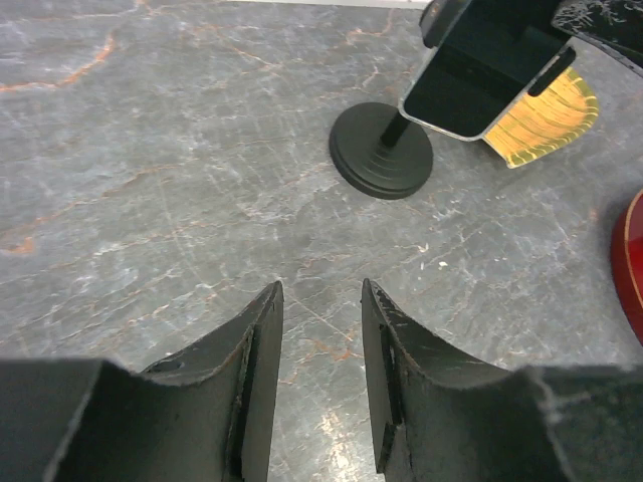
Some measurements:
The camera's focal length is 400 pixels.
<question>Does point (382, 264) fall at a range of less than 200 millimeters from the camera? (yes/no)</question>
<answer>no</answer>
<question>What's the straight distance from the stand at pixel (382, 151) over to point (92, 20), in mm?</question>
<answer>312 millimeters</answer>
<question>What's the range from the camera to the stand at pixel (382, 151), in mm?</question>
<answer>394 millimeters</answer>
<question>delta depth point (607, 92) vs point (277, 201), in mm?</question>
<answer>217 millimeters</answer>
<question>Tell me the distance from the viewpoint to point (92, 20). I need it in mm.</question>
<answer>382 millimeters</answer>
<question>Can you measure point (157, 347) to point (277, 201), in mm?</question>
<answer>158 millimeters</answer>
